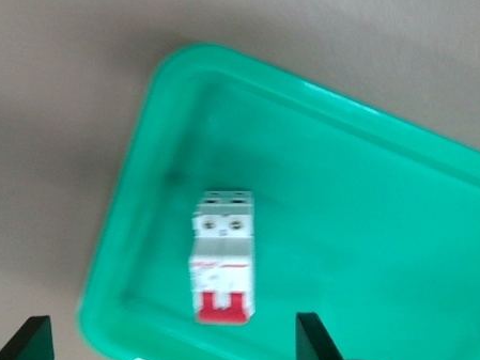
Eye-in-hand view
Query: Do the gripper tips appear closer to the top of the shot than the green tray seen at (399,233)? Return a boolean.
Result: False.
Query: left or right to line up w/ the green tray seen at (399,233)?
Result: Right.
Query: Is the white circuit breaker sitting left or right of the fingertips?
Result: Right.
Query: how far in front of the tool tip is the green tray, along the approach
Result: 0.128 m.
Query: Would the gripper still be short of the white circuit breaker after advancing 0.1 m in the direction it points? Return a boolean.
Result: False
